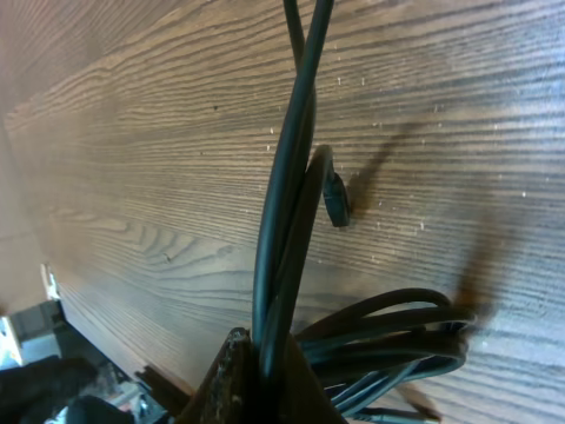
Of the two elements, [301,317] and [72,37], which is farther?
[72,37]

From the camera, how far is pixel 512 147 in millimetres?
139

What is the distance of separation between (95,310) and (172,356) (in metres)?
0.244

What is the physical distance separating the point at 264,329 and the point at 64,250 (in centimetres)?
67.0

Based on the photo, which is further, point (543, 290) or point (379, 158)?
point (379, 158)

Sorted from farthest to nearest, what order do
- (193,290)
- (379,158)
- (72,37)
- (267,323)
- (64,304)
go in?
(64,304)
(72,37)
(193,290)
(379,158)
(267,323)

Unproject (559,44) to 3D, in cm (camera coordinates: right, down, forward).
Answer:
(8.8, -5.3, 12.2)

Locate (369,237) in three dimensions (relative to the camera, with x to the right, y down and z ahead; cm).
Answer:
(4.4, 1.3, 19.5)

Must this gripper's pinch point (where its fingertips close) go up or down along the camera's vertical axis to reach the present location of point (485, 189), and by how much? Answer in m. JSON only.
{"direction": "up", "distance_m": 0.043}

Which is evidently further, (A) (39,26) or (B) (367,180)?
(A) (39,26)

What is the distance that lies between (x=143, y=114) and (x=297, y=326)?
21.2cm

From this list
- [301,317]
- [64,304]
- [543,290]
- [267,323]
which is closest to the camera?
[267,323]

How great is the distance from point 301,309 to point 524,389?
124mm

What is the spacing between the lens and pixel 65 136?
0.468 meters

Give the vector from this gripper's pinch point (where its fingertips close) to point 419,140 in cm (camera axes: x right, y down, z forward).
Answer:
(6.1, -6.4, 6.7)

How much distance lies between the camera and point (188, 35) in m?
0.246

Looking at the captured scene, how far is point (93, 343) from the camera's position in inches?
26.70

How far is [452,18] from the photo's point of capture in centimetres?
14.0

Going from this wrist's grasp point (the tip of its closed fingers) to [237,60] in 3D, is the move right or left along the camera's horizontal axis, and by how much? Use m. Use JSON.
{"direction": "left", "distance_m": 0.024}

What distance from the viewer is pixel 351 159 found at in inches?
7.42

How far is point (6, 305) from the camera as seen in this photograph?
2.311 feet

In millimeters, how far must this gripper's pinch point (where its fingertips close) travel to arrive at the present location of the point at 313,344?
48

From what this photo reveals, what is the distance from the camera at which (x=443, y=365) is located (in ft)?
0.546

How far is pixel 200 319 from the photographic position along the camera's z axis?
1.157ft

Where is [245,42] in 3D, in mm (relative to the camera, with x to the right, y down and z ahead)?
(-21, -95, 214)

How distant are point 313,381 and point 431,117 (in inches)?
4.91

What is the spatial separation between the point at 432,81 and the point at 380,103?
0.079ft
